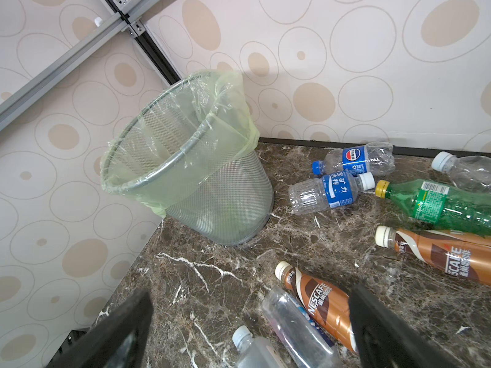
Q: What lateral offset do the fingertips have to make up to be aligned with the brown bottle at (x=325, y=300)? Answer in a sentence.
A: The arm's lateral step to align the jaws with the brown bottle at (x=325, y=300) is 11.2 cm to the right.
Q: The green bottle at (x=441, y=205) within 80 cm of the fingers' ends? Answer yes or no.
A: Yes
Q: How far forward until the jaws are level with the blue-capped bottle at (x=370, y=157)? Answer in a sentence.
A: To be level with the blue-capped bottle at (x=370, y=157), the gripper must still advance 31.3 cm.
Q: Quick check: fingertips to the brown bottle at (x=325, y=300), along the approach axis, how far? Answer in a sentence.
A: The approach depth from the fingertips to the brown bottle at (x=325, y=300) is about 13.3 cm.
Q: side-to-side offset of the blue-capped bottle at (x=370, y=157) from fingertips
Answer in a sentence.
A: With respect to the gripper tips, the lateral displacement of the blue-capped bottle at (x=370, y=157) is 23.8 cm to the right.
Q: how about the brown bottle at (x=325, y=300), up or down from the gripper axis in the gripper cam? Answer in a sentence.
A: From the wrist cam's viewpoint, getting the tool on the brown bottle at (x=325, y=300) means going down.
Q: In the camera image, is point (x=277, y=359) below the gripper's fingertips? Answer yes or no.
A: Yes.
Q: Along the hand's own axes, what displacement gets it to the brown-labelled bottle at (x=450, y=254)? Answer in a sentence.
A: The fingertips will meet the brown-labelled bottle at (x=450, y=254) after a gripper-frame move of 26.8 cm to the right, 11.7 cm down and 13.8 cm forward.
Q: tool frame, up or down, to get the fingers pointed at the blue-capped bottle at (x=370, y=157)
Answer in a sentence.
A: For pointing at the blue-capped bottle at (x=370, y=157), the required vertical shift in the end effector's frame is down.
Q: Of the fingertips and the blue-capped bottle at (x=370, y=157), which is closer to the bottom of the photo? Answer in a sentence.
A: The fingertips are nearer the bottom of the photo than the blue-capped bottle at (x=370, y=157).
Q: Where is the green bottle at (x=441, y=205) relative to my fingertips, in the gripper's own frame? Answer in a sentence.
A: Measured from the fingertips in the gripper's frame, the green bottle at (x=441, y=205) lies 28.6 cm to the right, 7.8 cm down and 19.3 cm forward.
